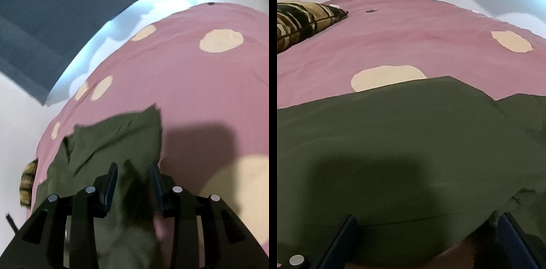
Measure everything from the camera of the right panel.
Query: Given the pink bedspread at [426, 44] and the olive-green garment at [364, 164], return the one farther from the camera. Return JSON.
Result: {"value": "pink bedspread"}
Query: The spot at pixel [503, 157] is less than 8.8 centimeters from camera, true? Return JSON.
Result: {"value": false}
Query: How far is the spot at pixel [545, 158] from where the picture was taken in cm? Return JSON.
Result: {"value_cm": 17.2}
Query: What depth does the camera see the spot at pixel [486, 74] at in cm? Return JSON.
Result: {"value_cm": 30.0}
Query: the depth at the spot at pixel [281, 122] in cm? Return JSON.
Result: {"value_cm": 19.5}
Query: Taking depth into account, what's the distance between the pink bedspread at [426, 44] and the spot at pixel [486, 74] in cm? Return JSON.
Result: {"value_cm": 12.9}
Query: Does the spot at pixel [309, 41] lie beyond 58 centimeters of the camera? Return JSON.
Result: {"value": false}
Query: Along the viewing direction, how far away is the spot at pixel [331, 178] in cm? Return JSON.
Result: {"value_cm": 14.8}
